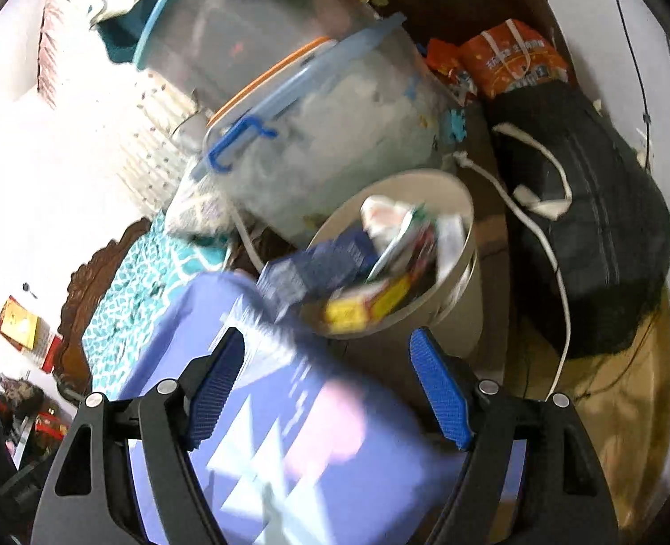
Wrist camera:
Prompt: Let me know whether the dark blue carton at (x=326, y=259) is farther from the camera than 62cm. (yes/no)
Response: No.

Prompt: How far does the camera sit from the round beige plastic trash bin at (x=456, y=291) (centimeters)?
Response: In camera coordinates, the round beige plastic trash bin at (x=456, y=291) has a depth of 21.5cm.

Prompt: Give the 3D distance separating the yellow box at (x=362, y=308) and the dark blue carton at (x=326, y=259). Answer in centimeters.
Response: The real-world distance between the yellow box at (x=362, y=308) and the dark blue carton at (x=326, y=259) is approximately 6.3cm.

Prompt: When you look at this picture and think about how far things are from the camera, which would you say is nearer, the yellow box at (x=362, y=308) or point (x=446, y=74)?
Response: Of the yellow box at (x=362, y=308) and point (x=446, y=74), the lower depth value goes to the yellow box at (x=362, y=308).

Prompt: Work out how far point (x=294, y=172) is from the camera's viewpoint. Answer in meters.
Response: Point (x=294, y=172) has a depth from the camera of 0.434m.

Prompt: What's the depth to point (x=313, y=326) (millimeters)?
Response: In camera coordinates, point (x=313, y=326) has a depth of 245mm.

